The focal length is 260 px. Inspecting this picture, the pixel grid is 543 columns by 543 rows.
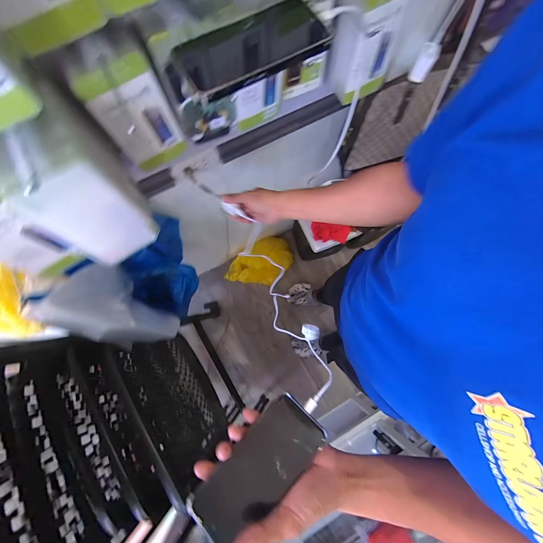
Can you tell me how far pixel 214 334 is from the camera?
1355 mm

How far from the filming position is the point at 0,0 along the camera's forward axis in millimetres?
211

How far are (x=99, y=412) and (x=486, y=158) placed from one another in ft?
2.578

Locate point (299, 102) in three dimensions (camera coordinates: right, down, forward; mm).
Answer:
(64, -387, 591)

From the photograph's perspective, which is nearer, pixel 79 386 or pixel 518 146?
pixel 518 146

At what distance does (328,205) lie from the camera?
0.480m

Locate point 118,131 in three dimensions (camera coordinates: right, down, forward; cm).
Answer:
(-21.0, -19.3, 35.4)

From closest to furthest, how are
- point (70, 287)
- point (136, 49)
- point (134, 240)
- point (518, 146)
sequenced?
point (518, 146) < point (136, 49) < point (134, 240) < point (70, 287)

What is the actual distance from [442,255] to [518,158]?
0.226 feet

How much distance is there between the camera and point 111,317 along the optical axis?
54.5 cm

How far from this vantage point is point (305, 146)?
2.680 feet

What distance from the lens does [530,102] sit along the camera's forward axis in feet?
0.477

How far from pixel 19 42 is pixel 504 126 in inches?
15.55

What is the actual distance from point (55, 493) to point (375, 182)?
785 mm

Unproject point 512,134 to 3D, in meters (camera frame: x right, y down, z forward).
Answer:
(0.141, -0.080, 0.151)

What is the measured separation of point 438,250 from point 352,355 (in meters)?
0.253

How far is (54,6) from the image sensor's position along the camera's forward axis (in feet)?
0.751

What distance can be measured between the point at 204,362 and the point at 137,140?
1.061 m

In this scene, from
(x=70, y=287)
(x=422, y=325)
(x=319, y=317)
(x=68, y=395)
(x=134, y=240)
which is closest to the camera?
(x=422, y=325)

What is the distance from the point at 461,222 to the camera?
175mm

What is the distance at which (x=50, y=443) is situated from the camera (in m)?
0.503

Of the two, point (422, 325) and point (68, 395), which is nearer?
point (422, 325)

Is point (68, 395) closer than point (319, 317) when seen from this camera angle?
Yes
